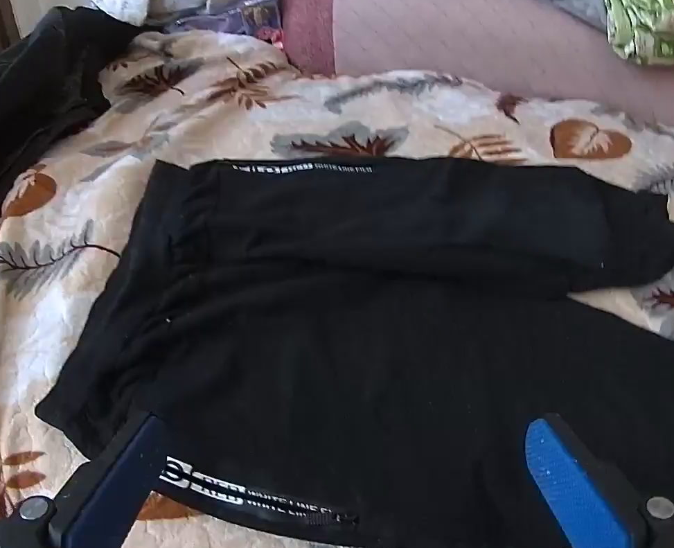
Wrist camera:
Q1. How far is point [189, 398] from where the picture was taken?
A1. Approx. 239 millimetres.

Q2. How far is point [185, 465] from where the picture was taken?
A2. Approx. 209 millimetres.

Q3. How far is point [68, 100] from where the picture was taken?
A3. Approx. 498 millimetres.

